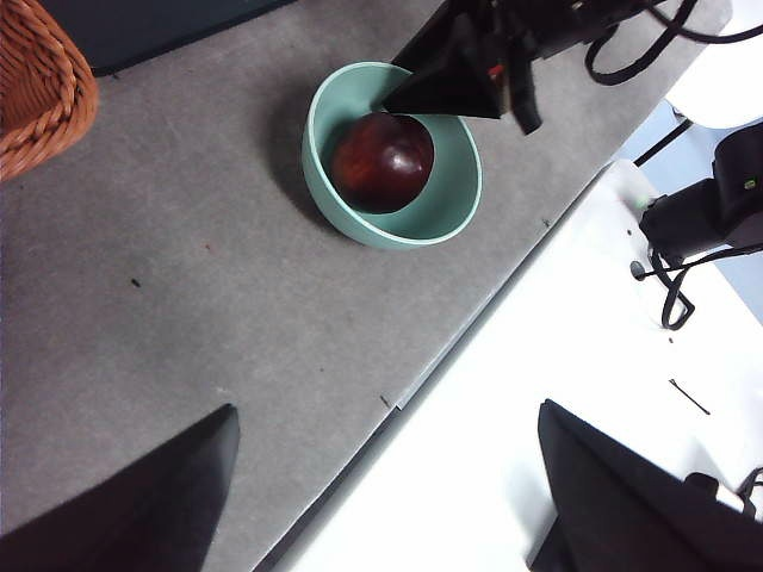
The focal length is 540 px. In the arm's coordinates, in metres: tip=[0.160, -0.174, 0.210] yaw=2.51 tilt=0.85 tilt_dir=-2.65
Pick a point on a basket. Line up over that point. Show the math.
Basket: pixel (49, 88)
Going straight down, the gripper lands at: (231, 468)
Error right in the picture: about -0.107 m
Error up in the picture: about 0.153 m
Picture right, in the arm's axes = (cos(yaw), sin(yaw)) = (cos(2.51), sin(2.51)) = (-0.807, 0.590)
Picture up, in the arm's axes = (-sin(yaw), cos(yaw)) = (-0.590, -0.807)
Move = error right * picture right + error up * picture up = -0.107 * (-0.807, 0.590) + 0.153 * (-0.590, -0.807) = (-0.004, -0.187) m
Target = tip + move = (0.160, -0.174) + (-0.004, -0.187) = (0.156, -0.361) m
Length of the move = sqrt((-0.004)^2 + (-0.187)^2) = 0.187 m
Lined up already (within 0.02 m)? 0.187 >= 0.02, so no
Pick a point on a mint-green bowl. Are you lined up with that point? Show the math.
Mint-green bowl: pixel (353, 89)
Going straight down, the gripper lands at: (231, 468)
Error right in the picture: about 0.045 m
Error up in the picture: about 0.228 m
Picture right, in the arm's axes = (cos(yaw), sin(yaw)) = (cos(2.51), sin(2.51)) = (-0.807, 0.590)
Picture up, in the arm's axes = (-sin(yaw), cos(yaw)) = (-0.590, -0.807)
Move = error right * picture right + error up * picture up = 0.045 * (-0.807, 0.590) + 0.228 * (-0.590, -0.807) = (-0.171, -0.157) m
Target = tip + move = (0.160, -0.174) + (-0.171, -0.157) = (-0.011, -0.331) m
Length of the move = sqrt((-0.171)^2 + (-0.157)^2) = 0.232 m
Lined up (within 0.02 m)? 0.232 >= 0.02, so no
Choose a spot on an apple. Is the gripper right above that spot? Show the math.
Apple: pixel (383, 160)
Going straight down, the gripper lands at: (231, 468)
Error right in the picture: about 0.058 m
Error up in the picture: about 0.169 m
Picture right, in the arm's axes = (cos(yaw), sin(yaw)) = (cos(2.51), sin(2.51)) = (-0.807, 0.590)
Picture up, in the arm's axes = (-sin(yaw), cos(yaw)) = (-0.590, -0.807)
Move = error right * picture right + error up * picture up = 0.058 * (-0.807, 0.590) + 0.169 * (-0.590, -0.807) = (-0.147, -0.102) m
Target = tip + move = (0.160, -0.174) + (-0.147, -0.102) = (0.013, -0.276) m
Length of the move = sqrt((-0.147)^2 + (-0.102)^2) = 0.179 m
Lined up (within 0.02 m)? 0.179 >= 0.02, so no
